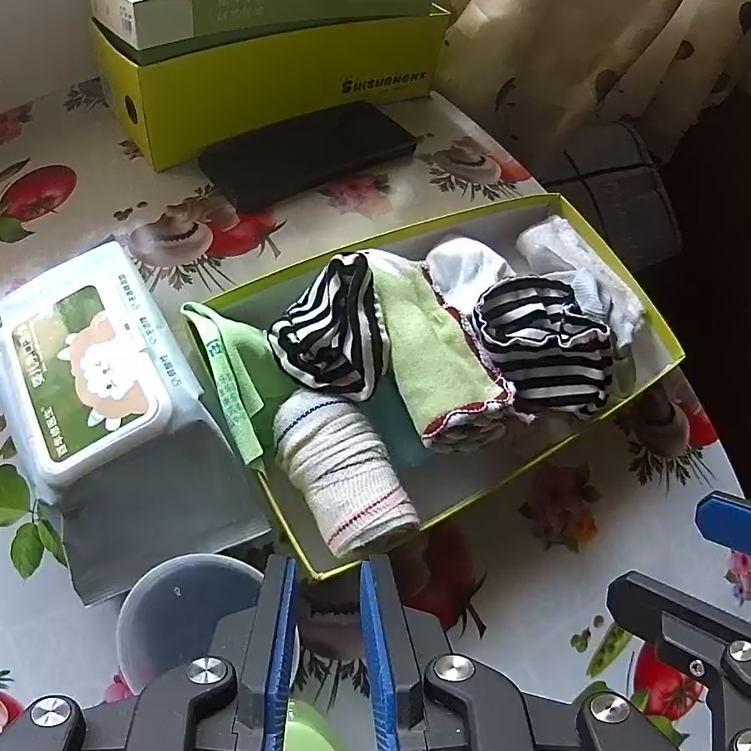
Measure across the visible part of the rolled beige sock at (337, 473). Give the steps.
Real size: about 4.4 cm
Opposite edges: (302, 495), (385, 445)
Size in pixels = sqrt((385 - 302)^2 + (495 - 445)^2) = 97 px
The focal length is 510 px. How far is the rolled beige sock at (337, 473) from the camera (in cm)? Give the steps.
Depth = focal length * real size / size in pixels = 510 * 4.4 / 97 = 23.1 cm
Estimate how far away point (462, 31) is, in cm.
35.3
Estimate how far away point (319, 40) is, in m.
0.295
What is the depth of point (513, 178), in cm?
36.5
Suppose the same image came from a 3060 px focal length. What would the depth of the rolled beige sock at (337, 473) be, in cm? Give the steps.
Depth = focal length * real size / size in pixels = 3060 * 4.4 / 97 = 138.8 cm
